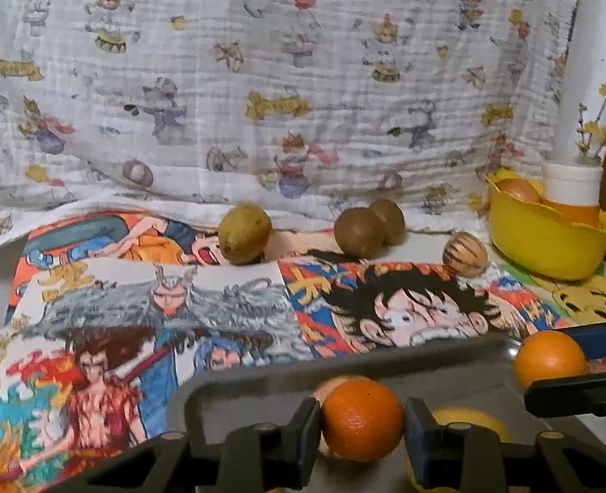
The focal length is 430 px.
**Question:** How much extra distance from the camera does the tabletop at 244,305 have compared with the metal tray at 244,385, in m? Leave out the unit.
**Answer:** 0.104

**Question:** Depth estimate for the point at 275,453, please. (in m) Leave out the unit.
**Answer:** 0.100

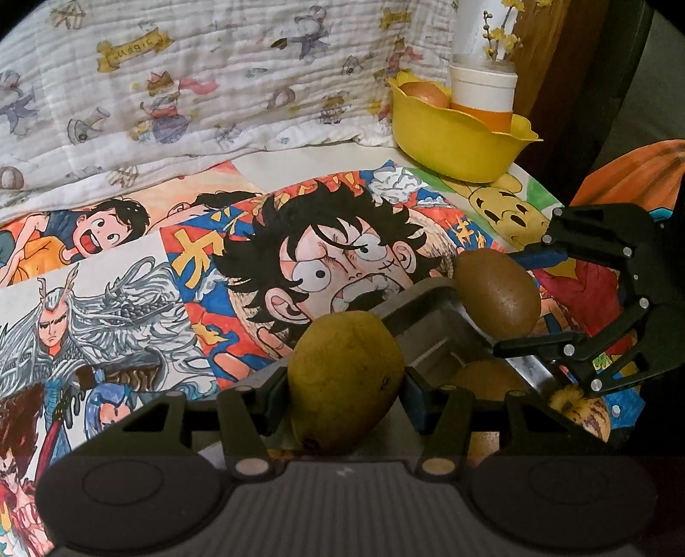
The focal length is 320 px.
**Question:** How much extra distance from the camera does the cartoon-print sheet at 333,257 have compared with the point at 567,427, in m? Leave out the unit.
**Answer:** 0.181

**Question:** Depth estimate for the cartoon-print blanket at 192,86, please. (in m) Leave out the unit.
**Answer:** 0.231

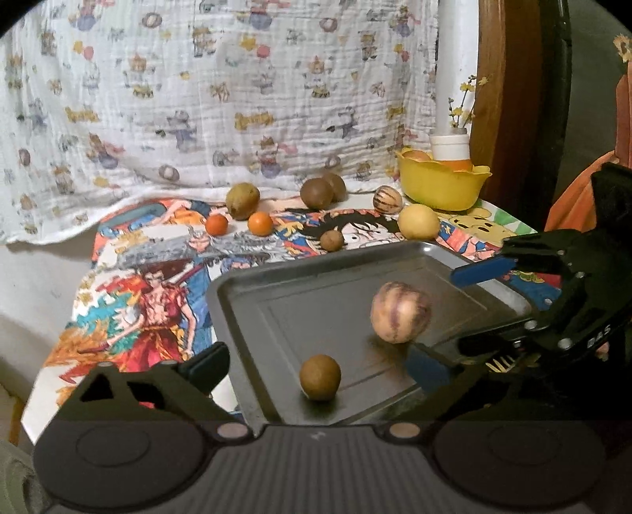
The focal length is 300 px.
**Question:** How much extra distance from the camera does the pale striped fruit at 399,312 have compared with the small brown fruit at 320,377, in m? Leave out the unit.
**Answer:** 0.029

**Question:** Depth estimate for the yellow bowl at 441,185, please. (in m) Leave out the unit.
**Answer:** 0.503

